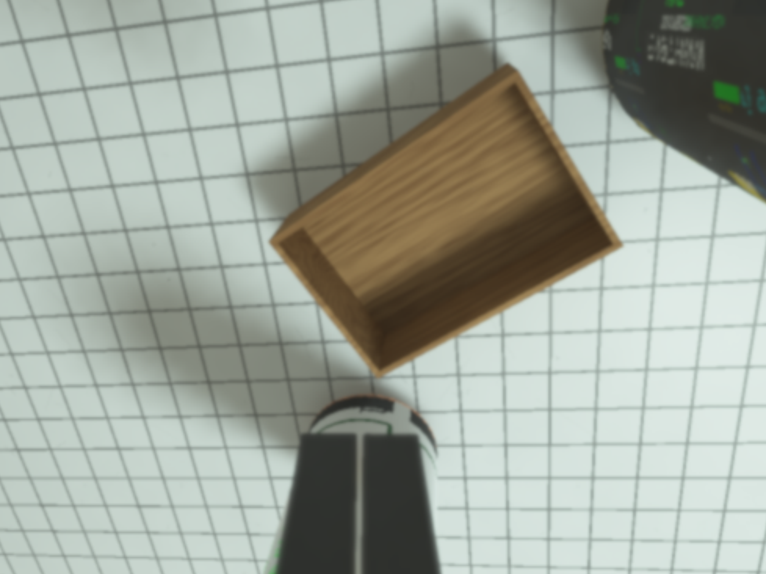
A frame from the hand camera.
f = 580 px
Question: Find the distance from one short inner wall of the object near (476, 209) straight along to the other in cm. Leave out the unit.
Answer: 8.3

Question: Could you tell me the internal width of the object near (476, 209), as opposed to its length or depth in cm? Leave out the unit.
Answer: 5.5

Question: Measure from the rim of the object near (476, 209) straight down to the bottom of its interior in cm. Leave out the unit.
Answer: 2.5

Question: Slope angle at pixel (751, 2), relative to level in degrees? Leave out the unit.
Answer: 90

